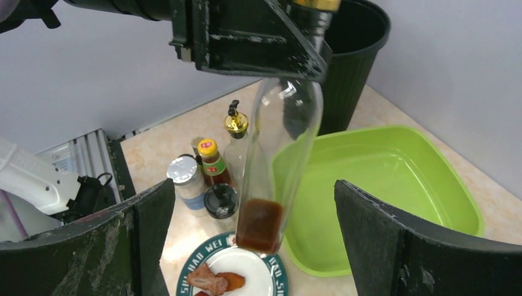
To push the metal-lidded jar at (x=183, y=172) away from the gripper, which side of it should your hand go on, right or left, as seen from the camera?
right

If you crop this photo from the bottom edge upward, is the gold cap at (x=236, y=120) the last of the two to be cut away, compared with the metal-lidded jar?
yes

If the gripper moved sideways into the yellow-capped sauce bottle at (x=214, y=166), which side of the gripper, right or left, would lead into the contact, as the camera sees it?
left

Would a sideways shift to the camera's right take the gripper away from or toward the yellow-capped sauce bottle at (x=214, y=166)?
away from

